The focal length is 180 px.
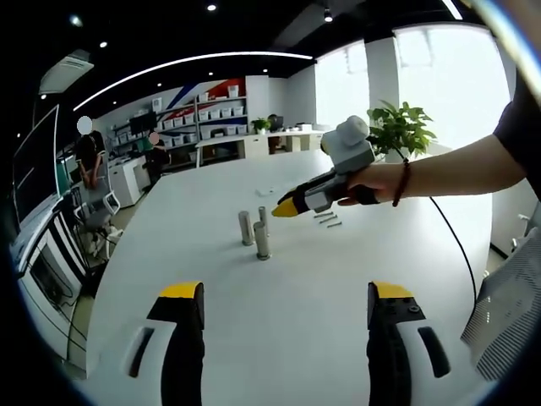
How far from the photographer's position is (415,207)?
0.416 metres

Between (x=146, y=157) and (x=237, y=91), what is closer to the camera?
(x=146, y=157)

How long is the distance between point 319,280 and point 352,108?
3.685 m

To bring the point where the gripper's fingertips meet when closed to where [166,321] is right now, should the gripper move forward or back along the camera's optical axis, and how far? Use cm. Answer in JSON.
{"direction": "back", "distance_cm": 5.8}

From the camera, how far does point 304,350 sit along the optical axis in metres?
0.149

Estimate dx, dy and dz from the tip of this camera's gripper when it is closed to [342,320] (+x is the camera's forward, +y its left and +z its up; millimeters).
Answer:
(64, -73, -83)

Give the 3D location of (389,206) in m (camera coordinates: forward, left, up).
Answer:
(0.433, -0.300, -0.003)

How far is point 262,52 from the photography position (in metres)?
2.777

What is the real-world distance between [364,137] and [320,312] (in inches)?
9.31

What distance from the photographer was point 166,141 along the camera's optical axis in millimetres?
4101

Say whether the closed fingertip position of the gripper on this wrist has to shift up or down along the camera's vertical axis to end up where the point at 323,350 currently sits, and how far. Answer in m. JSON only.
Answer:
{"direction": "down", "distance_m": 0.102}

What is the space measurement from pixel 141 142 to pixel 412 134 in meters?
4.109

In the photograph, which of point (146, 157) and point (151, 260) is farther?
point (146, 157)

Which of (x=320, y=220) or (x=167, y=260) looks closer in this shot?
(x=167, y=260)

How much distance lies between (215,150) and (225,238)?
4.576 metres

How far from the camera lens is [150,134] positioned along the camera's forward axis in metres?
2.800

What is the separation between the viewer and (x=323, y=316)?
188 millimetres

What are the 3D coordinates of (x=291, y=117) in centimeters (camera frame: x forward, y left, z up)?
(513.4, -31.9, 277.9)

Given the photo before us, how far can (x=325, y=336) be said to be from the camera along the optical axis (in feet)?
0.534

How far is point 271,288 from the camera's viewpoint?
9.29 inches

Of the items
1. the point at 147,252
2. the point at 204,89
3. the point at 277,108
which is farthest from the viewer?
the point at 277,108

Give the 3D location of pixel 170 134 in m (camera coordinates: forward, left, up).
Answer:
(4.089, 3.142, 2.011)

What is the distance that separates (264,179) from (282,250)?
41.0 cm

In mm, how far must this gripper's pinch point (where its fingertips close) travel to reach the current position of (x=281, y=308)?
117

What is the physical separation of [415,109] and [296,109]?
4.850 metres

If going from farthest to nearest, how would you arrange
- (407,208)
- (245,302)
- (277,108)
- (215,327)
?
(277,108)
(407,208)
(245,302)
(215,327)

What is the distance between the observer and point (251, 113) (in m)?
4.726
